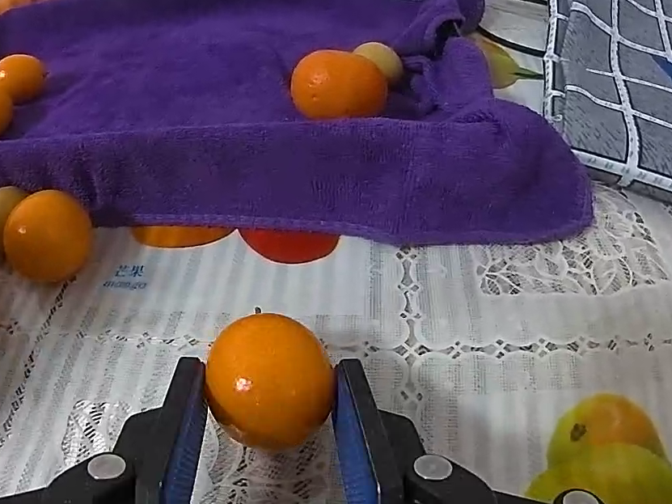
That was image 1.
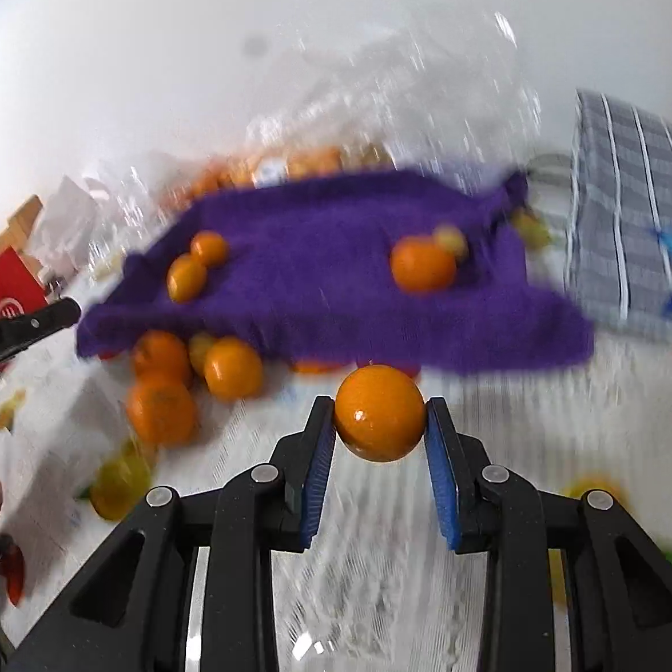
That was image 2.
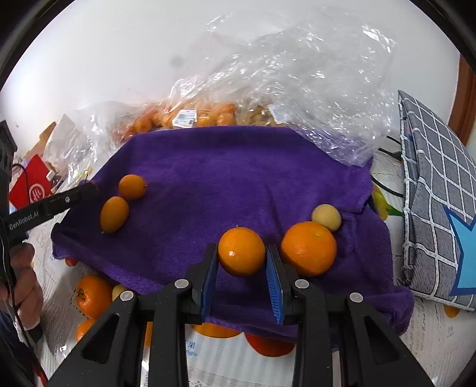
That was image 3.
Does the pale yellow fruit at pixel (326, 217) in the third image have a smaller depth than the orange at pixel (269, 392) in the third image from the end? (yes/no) no
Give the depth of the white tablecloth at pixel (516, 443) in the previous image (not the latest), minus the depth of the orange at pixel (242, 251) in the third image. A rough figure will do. 4 centimeters
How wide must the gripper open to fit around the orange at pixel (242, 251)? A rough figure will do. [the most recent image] 3 centimeters
